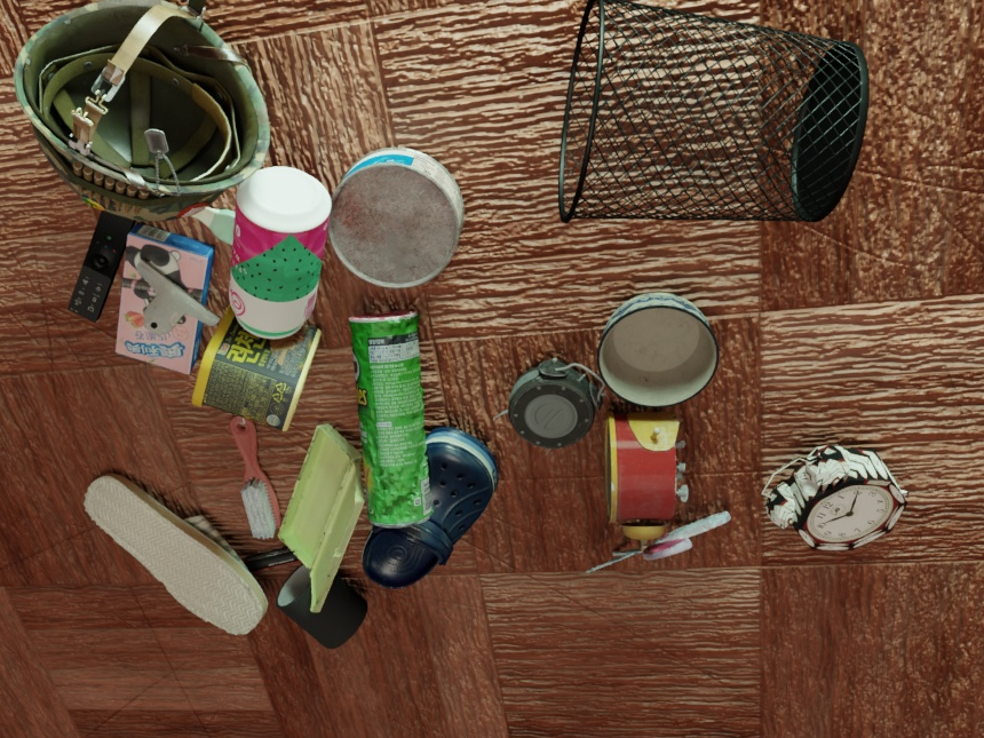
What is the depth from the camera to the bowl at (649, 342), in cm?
104.4
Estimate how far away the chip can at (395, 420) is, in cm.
109.8
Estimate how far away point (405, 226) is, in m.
1.00
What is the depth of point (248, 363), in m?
1.06
